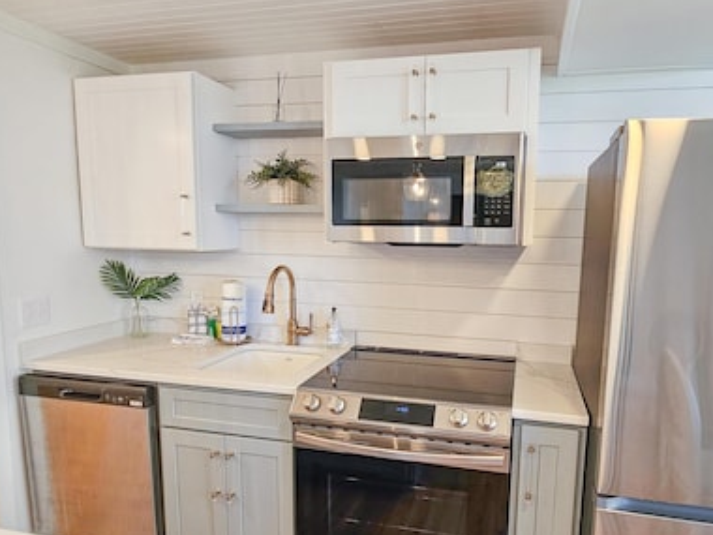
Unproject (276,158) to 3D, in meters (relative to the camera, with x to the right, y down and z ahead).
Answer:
(-0.38, -0.55, 2.60)

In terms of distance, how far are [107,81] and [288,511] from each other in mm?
2076

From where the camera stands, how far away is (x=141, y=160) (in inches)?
96.9

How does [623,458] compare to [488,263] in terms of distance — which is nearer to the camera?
[623,458]

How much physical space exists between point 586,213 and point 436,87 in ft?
2.66

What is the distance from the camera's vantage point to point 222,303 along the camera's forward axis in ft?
8.73

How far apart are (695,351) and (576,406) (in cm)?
51

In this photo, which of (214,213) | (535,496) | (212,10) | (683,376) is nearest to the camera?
(683,376)

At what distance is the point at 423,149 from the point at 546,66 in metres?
0.73

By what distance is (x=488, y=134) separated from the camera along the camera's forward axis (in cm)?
187

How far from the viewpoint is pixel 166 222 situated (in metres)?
2.45

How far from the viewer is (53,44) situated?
2.46m

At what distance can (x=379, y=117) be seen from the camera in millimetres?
2052

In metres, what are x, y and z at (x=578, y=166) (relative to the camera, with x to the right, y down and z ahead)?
(1.00, -0.45, 2.11)

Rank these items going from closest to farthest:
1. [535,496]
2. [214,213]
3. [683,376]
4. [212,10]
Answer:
[683,376] < [535,496] < [212,10] < [214,213]

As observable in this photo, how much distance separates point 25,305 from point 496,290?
210 cm

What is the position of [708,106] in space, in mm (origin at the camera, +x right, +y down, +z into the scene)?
(1474, -673, 1929)

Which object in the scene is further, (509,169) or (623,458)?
(509,169)

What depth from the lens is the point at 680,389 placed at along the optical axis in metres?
1.27

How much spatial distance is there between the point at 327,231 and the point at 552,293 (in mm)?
1050

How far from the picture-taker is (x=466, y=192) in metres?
1.91

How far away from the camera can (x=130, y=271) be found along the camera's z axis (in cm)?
285

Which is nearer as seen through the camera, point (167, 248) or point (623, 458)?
point (623, 458)
